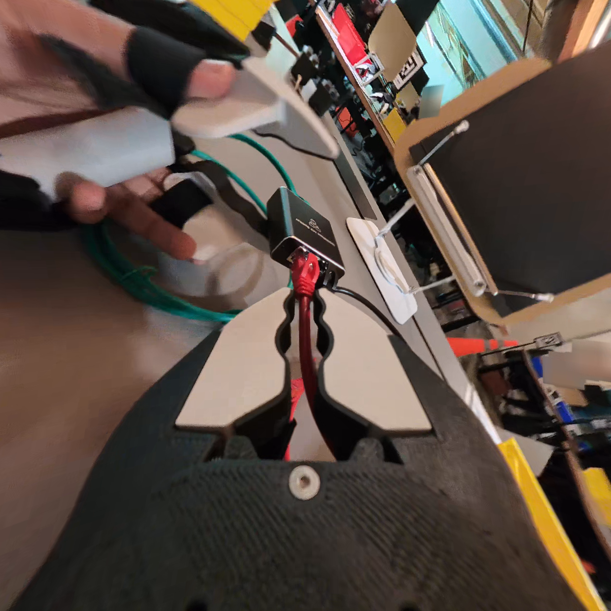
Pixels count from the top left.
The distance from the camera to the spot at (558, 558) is 0.294 m.
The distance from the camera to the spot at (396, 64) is 1.606 m.
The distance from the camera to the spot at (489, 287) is 0.373 m.
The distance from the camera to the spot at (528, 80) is 0.362 m.
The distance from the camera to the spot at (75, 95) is 0.107 m.
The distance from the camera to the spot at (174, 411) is 0.067 m.
